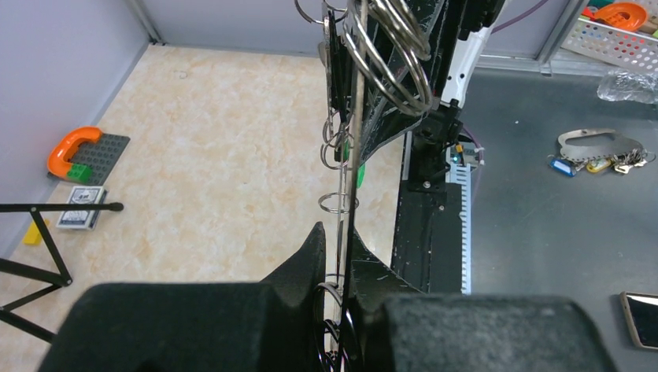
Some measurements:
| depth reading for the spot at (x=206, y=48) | 36.0 inches |
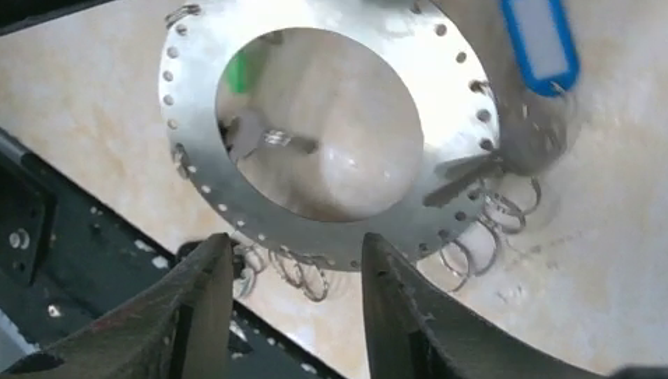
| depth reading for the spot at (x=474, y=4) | 9.2 inches |
